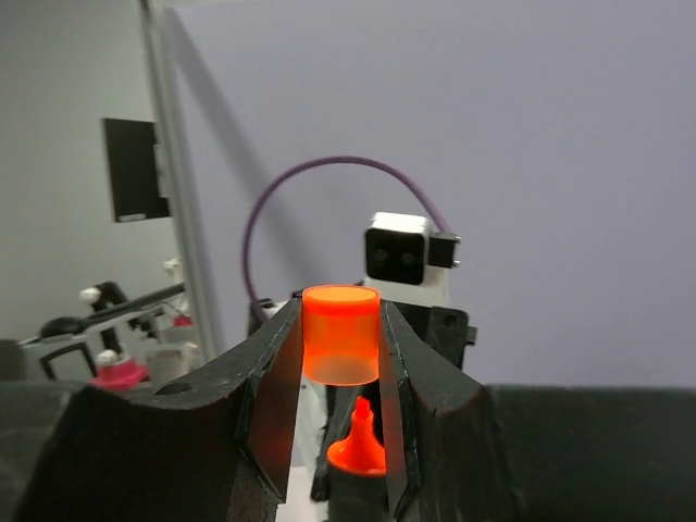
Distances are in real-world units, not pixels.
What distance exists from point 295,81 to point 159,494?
760 mm

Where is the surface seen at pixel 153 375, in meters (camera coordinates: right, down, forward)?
(-0.520, 0.300, 1.081)

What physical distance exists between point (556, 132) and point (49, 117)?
2355mm

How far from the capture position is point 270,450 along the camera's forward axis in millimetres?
85

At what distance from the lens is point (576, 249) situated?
0.758 meters

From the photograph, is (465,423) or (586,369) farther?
(586,369)

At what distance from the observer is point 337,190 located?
75.1 centimetres

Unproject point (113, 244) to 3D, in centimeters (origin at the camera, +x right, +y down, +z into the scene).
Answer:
(-124.1, -7.0, 215.5)

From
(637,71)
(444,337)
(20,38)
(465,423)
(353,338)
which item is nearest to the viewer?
(465,423)

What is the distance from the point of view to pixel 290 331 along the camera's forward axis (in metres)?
0.115

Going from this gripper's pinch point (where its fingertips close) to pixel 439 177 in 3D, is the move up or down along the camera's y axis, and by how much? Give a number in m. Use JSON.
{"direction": "up", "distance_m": 0.159}

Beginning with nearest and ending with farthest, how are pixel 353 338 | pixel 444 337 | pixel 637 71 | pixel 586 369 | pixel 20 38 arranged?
pixel 353 338 < pixel 444 337 < pixel 637 71 < pixel 586 369 < pixel 20 38

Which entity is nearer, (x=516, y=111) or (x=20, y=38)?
(x=516, y=111)

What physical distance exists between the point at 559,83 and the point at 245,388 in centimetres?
80.3

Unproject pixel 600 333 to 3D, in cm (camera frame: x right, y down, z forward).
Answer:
(44.8, 13.9, 77.9)

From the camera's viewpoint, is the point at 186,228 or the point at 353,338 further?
the point at 186,228

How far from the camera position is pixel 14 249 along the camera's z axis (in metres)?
2.177

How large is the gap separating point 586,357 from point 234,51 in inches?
32.81

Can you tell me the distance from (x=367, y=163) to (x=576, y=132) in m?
0.365

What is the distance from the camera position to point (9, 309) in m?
2.224

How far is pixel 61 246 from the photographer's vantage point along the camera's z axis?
2166 millimetres

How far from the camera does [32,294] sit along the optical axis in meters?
2.208

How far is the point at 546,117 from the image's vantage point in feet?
2.381

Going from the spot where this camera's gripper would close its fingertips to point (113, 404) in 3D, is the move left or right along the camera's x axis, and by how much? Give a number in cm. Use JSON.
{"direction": "left", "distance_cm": 1.6}

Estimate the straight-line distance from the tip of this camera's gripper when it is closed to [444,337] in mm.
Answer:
113

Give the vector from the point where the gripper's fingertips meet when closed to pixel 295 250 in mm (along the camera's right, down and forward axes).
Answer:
(-106, -32, 619)

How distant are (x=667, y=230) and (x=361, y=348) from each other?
82.9 cm
